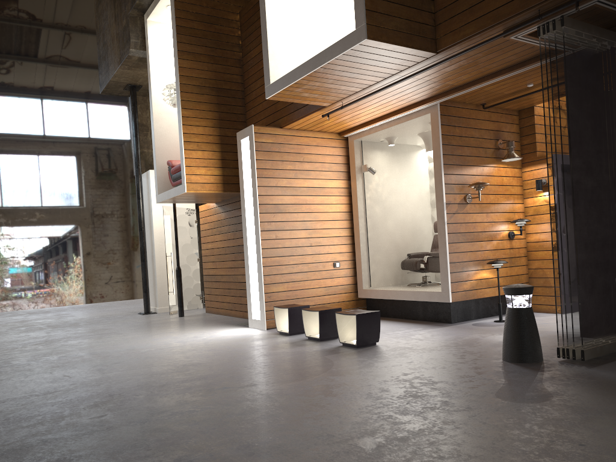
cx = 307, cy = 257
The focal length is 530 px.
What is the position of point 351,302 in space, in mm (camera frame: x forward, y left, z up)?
(8846, -724, -741)

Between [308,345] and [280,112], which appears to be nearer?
[308,345]

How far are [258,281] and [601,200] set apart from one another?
4.78 m

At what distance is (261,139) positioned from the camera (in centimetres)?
804

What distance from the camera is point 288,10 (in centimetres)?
671

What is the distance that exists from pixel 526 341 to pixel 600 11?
298 centimetres

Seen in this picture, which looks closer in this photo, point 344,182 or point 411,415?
point 411,415

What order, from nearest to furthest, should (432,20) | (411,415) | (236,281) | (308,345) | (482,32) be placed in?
(411,415) < (482,32) < (432,20) < (308,345) < (236,281)

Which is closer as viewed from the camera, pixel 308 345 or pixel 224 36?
pixel 308 345

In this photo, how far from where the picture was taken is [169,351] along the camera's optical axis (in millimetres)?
6592

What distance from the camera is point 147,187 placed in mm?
12131

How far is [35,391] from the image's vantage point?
4858mm

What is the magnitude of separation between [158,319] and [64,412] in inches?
257

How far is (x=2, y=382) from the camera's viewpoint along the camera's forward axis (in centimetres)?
533

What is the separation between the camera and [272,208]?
26.6 ft

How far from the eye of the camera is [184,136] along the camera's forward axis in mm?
8613

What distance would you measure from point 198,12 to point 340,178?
3615 mm

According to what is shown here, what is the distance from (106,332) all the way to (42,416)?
518cm

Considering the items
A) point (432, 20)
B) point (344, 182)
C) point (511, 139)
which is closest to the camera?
point (432, 20)

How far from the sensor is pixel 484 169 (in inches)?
301

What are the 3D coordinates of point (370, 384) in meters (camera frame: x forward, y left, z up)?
(4.35, -0.51, -1.03)

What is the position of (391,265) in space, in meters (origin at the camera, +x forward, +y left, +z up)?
(9.11, -1.43, -0.14)

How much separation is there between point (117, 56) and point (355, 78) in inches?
263
